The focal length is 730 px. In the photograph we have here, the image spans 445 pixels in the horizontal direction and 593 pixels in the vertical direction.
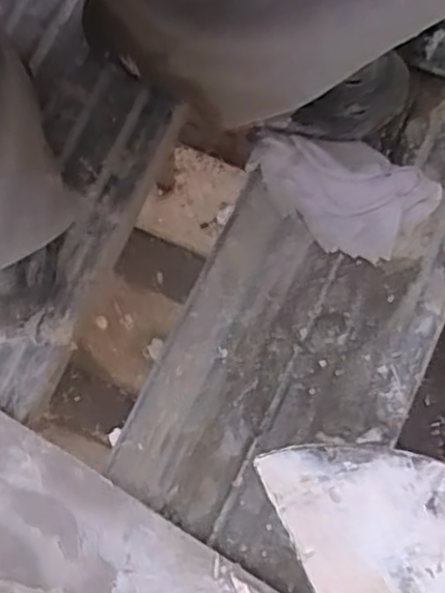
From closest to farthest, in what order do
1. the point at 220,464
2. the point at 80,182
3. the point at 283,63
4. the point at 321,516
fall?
the point at 321,516, the point at 283,63, the point at 220,464, the point at 80,182

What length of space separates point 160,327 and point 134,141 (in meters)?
2.24

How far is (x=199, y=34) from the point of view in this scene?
52.4cm

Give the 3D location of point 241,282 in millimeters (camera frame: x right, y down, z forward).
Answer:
(16, -12, 622)

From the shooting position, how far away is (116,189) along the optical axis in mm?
636

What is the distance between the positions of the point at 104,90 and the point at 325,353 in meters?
0.31

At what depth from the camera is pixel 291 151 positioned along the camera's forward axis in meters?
0.64

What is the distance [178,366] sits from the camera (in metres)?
0.60

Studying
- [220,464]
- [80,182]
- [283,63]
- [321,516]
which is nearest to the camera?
[321,516]

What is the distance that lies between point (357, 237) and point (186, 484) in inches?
10.12

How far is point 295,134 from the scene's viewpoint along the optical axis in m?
0.65

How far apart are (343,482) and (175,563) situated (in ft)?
0.87

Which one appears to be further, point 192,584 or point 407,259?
point 407,259

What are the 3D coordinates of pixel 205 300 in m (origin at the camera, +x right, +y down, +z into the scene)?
(-0.014, 0.003, 0.619)

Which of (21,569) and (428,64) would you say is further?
(428,64)

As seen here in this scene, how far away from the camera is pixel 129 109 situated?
66.2cm

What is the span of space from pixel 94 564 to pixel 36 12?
49.2cm

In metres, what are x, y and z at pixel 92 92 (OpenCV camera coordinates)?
(-0.117, -0.184, 0.663)

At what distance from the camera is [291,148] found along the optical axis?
642mm

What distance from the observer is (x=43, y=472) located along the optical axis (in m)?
0.56

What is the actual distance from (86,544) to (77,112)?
0.37 meters

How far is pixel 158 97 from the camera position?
662mm
